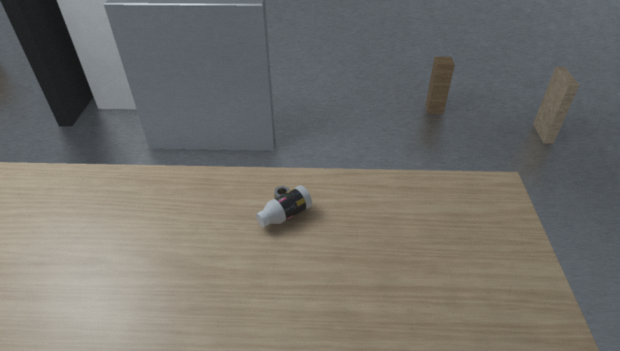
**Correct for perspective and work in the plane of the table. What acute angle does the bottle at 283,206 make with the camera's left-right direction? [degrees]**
37

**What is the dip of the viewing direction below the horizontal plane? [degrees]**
42

